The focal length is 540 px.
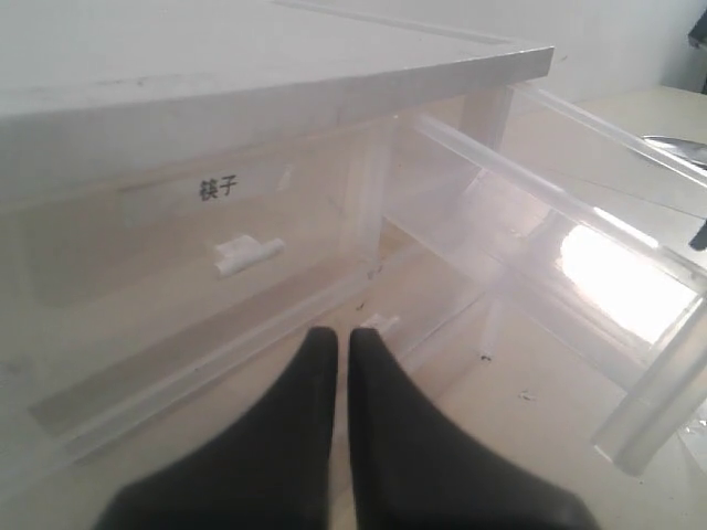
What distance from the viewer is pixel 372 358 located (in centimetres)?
9.8

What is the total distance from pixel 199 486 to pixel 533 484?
3.5cm

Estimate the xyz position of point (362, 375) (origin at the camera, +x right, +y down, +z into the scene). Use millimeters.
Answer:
(2, 23, 91)

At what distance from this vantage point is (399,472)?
0.202 ft

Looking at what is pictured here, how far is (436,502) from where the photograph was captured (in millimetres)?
52

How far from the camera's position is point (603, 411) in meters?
0.384

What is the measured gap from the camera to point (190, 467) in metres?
0.066

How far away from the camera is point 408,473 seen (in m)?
0.061

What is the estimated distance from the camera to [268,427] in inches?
2.99

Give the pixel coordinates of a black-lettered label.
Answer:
[218,188]

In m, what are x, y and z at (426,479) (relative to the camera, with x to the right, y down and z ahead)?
(0.008, 0.026, 0.058)

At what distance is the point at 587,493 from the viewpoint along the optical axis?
1.057 feet
